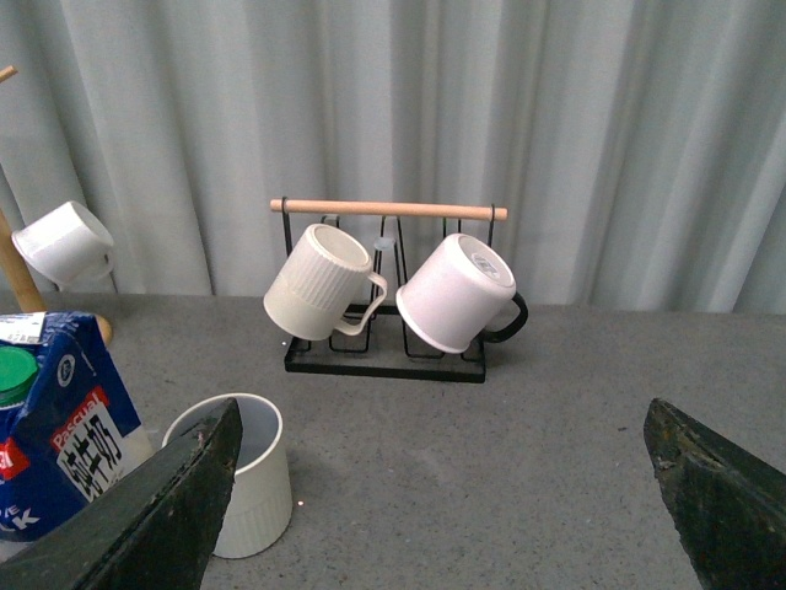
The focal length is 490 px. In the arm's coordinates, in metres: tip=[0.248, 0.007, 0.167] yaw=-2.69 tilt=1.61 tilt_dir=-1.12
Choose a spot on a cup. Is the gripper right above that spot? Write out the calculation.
Cup: at (326, 269)
Where the gripper would land: below the picture
Error right in the picture ~ -0.078 m
Error up in the picture ~ 0.346 m
Picture right, in the arm's axes = (cos(yaw), sin(yaw)) = (cos(-2.69), sin(-2.69)) = (-0.900, -0.436)
Picture up, in the arm's axes = (-sin(yaw), cos(yaw)) = (0.436, -0.900)
Move = error right * picture right + error up * picture up = -0.078 * (-0.900, -0.436) + 0.346 * (0.436, -0.900) = (0.221, -0.277) m
New position = tip + move = (0.248, 0.007) + (0.221, -0.277) = (0.469, -0.270) m
Length of the move = sqrt(0.221**2 + (-0.277)**2) = 0.354 m
Lined up (within 0.02 m)? 0.354 >= 0.02, so no
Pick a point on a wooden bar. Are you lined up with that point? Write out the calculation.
Wooden bar: at (328, 208)
Where the gripper would land: below the picture
Error right in the picture ~ -0.083 m
Error up in the picture ~ 0.430 m
Picture right, in the arm's axes = (cos(yaw), sin(yaw)) = (cos(-2.69), sin(-2.69)) = (-0.900, -0.436)
Picture up, in the arm's axes = (-sin(yaw), cos(yaw)) = (0.436, -0.900)
Move = error right * picture right + error up * picture up = -0.083 * (-0.900, -0.436) + 0.430 * (0.436, -0.900) = (0.262, -0.351) m
New position = tip + move = (0.248, 0.007) + (0.262, -0.351) = (0.510, -0.344) m
Length of the move = sqrt(0.262**2 + (-0.351)**2) = 0.438 m
Lined up (within 0.02 m)? 0.438 >= 0.02, so no
